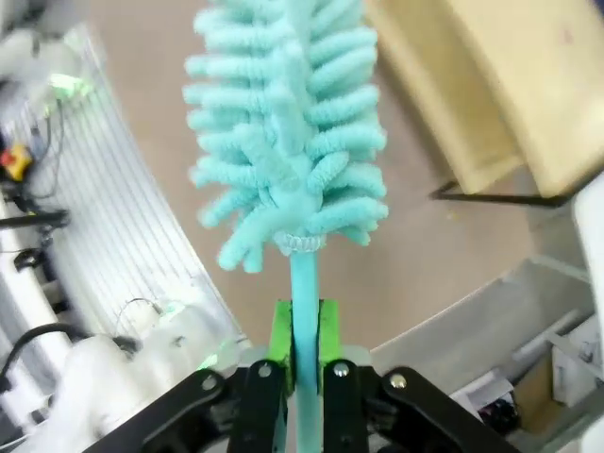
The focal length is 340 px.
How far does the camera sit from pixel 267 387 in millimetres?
93

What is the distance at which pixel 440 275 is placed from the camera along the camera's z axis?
23.53 inches

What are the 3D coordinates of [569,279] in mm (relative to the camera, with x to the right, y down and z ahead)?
(1422, 246, 1401)

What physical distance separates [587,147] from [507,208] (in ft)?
1.199

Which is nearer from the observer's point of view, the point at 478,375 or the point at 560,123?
the point at 560,123

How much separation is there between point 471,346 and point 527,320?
340 mm

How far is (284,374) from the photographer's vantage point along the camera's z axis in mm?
103

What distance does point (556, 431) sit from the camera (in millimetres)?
1540

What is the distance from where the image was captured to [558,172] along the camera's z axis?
0.234 m

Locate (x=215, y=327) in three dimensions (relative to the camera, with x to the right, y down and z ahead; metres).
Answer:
(-0.205, 0.223, 0.773)

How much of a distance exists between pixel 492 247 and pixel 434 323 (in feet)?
3.372

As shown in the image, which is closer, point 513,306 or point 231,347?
point 231,347

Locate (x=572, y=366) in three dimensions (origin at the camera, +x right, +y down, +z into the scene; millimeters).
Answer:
(1463, 720, 1320)

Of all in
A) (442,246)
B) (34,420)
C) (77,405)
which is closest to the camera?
(77,405)

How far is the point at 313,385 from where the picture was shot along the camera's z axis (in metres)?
0.124

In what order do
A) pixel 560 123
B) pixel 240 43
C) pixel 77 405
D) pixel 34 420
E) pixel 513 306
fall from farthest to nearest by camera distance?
1. pixel 513 306
2. pixel 34 420
3. pixel 77 405
4. pixel 560 123
5. pixel 240 43

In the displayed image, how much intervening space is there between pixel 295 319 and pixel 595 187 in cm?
77.8

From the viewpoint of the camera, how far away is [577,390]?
1332 millimetres

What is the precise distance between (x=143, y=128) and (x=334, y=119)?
62.3 centimetres

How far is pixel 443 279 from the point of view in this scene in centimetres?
59.9

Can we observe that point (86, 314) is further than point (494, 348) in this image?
No

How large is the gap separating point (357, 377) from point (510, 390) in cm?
186.4

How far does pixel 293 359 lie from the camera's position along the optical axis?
0.123m
